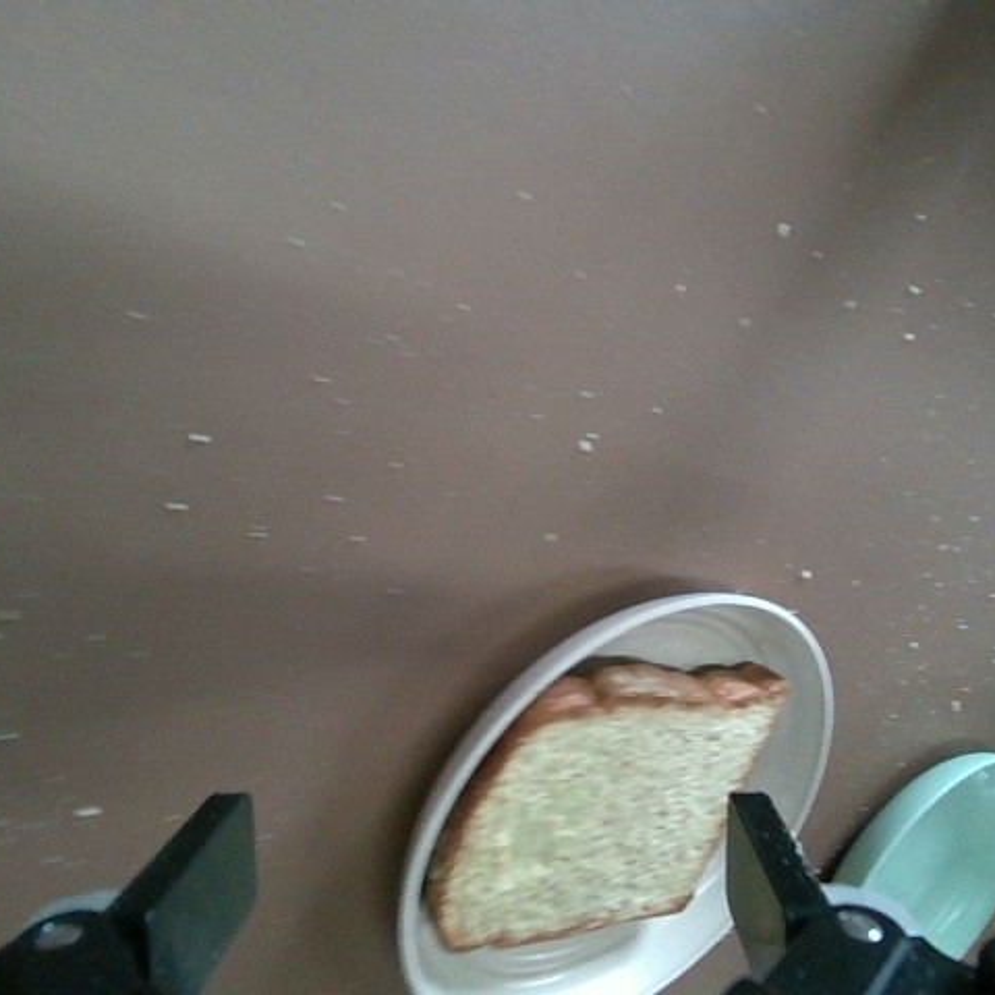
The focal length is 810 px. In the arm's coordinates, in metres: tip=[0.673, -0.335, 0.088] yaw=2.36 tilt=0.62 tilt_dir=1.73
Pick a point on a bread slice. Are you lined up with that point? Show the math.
Bread slice: at (585, 823)
Where the gripper would land if lowered straight down: (350, 606)
Gap right in the image ≈ 0.064 m
Gap up in the image ≈ -0.097 m
Image right, in the arm's axes = (cos(yaw), sin(yaw)) = (cos(2.36), sin(2.36)) = (-0.710, 0.704)
Image up, in the arm's axes = (-sin(yaw), cos(yaw)) = (-0.704, -0.710)
Move = gap right × image right + gap up × image up = 0.064 × (-0.710, 0.704) + (-0.097) × (-0.704, -0.710) = (0.023, 0.114) m
Target = tip + move = (0.673, -0.335) + (0.023, 0.114) = (0.696, -0.221) m
Distance to move = √(0.023² + 0.114²) = 0.116 m
Lined up (within 0.02 m)? 0.116 ≥ 0.02, so no
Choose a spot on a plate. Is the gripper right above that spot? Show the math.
Plate: at (691, 631)
Where the gripper would land if lowered straight down: (350, 606)
Gap right in the image ≈ 0.124 m
Gap up in the image ≈ -0.047 m
Image right, in the arm's axes = (cos(yaw), sin(yaw)) = (cos(2.36), sin(2.36)) = (-0.710, 0.704)
Image up, in the arm's axes = (-sin(yaw), cos(yaw)) = (-0.704, -0.710)
Move = gap right × image right + gap up × image up = 0.124 × (-0.710, 0.704) + (-0.047) × (-0.704, -0.710) = (-0.055, 0.121) m
Target = tip + move = (0.673, -0.335) + (-0.055, 0.121) = (0.618, -0.214) m
Distance to move = √((-0.055)² + 0.121²) = 0.133 m
Lined up (within 0.02 m)? 0.133 ≥ 0.02, so no
